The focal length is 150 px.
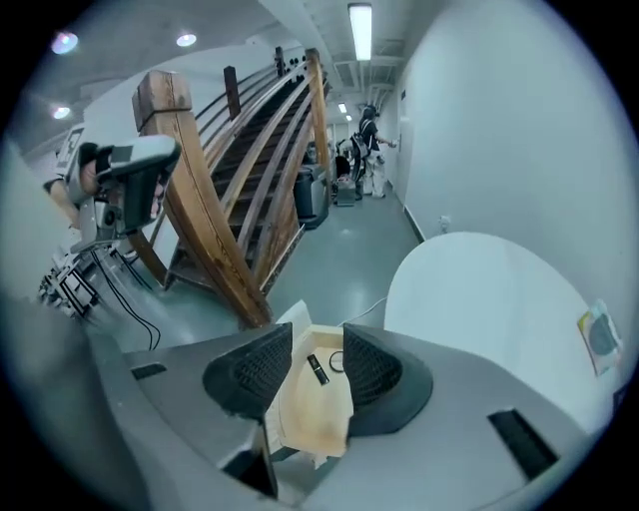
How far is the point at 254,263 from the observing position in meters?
1.02

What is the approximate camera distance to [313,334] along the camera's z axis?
0.30 meters

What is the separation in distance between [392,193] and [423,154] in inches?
62.12

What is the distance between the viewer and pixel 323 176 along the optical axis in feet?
5.76

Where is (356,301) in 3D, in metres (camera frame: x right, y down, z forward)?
(0.271, 0.348, 1.037)

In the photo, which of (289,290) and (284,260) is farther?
(284,260)

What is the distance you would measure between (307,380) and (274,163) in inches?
44.50

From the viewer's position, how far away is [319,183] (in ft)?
5.42

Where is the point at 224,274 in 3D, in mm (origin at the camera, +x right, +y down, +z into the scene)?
(-396, 90, 566)

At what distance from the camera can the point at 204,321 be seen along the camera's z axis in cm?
97.5

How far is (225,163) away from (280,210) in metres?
1.30

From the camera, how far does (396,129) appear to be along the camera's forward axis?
7.192 feet

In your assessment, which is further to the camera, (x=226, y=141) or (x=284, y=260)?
(x=284, y=260)

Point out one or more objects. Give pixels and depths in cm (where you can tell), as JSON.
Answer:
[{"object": "slim dark stick", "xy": [317, 369], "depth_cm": 30.0}, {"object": "open drawer", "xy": [301, 409]}]

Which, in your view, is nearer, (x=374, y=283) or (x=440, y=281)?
(x=440, y=281)

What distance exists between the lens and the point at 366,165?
226.7 cm

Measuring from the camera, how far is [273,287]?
3.993 ft

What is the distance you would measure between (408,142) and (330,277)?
217.3cm
